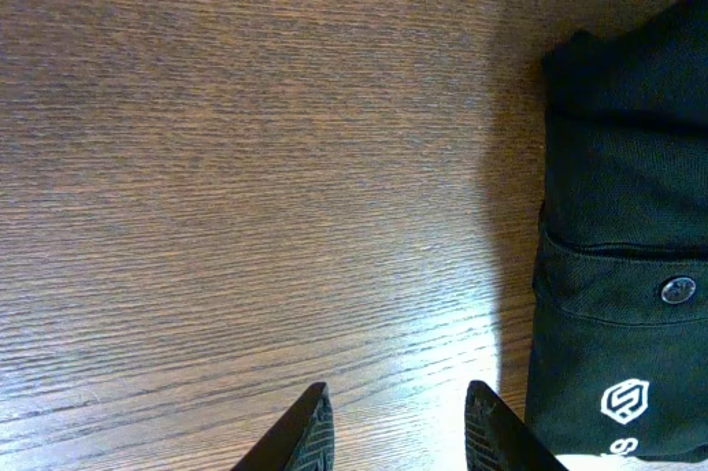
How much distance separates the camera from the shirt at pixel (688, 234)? 16.1 cm
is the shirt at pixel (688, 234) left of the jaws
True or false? False
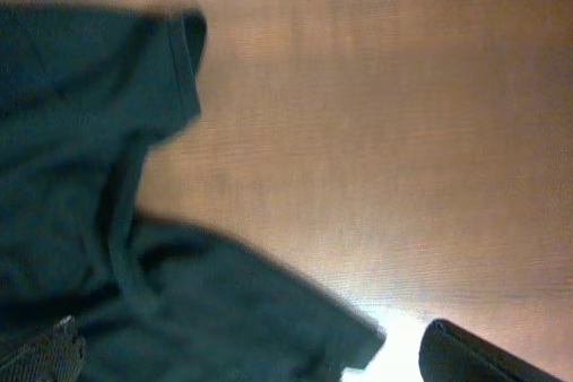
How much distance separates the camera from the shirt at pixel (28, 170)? 32.1 cm
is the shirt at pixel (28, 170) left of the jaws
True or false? True
